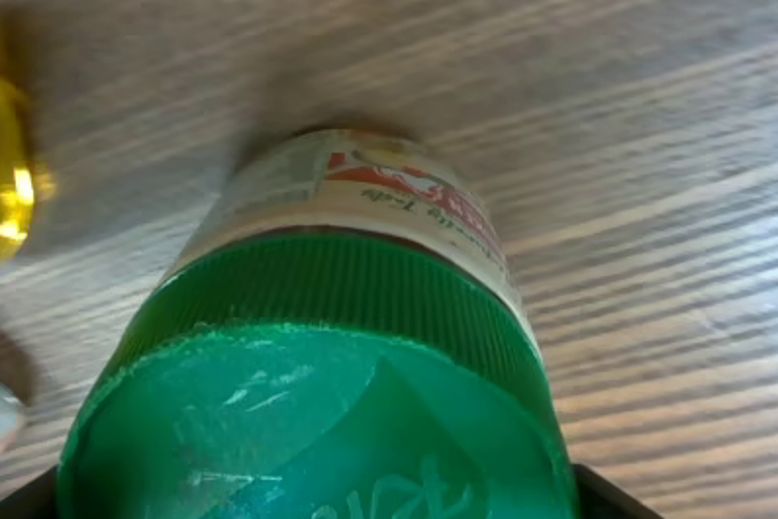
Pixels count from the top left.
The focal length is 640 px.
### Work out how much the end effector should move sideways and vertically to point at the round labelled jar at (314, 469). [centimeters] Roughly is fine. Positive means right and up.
[0, 2]

